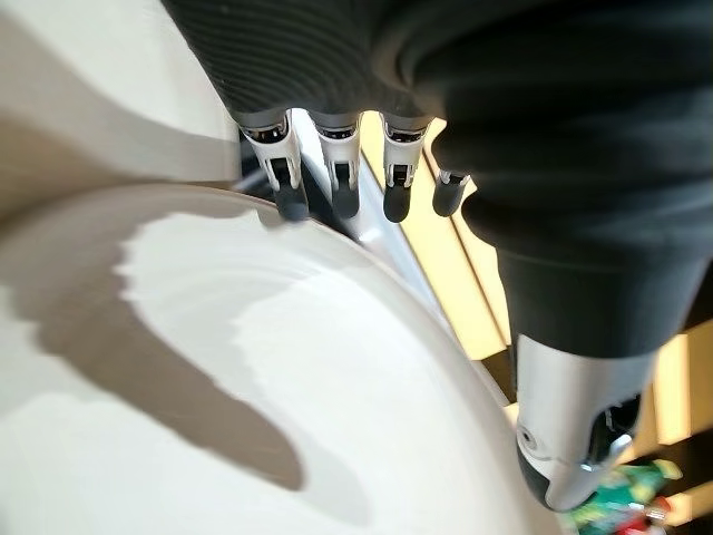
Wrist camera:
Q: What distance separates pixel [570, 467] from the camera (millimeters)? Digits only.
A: 86
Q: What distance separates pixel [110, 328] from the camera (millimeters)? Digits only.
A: 174
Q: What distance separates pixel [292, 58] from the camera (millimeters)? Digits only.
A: 75
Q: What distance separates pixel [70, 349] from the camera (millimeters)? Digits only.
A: 166
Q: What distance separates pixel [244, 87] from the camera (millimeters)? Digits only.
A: 88
